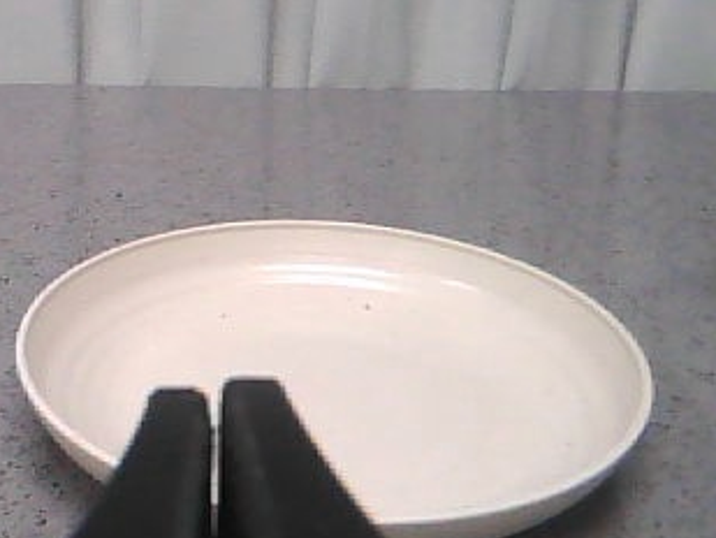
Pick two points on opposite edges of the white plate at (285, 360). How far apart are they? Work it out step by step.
Physical size: about 19.3 cm
Opposite edges: (36, 299), (632, 446)
Apparent size = sqrt((632 - 36)^2 + (446 - 299)^2) = 614 px
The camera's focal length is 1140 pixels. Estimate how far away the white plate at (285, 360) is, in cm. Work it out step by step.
Distance = focal length * physical size / apparent size = 1140 * 19.3 / 614 = 35.8 cm
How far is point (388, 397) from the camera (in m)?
0.37
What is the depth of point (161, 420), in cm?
10.5
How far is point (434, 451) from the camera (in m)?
0.34
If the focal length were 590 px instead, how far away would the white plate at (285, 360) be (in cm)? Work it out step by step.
Distance = focal length * physical size / apparent size = 590 * 19.3 / 614 = 18.5 cm
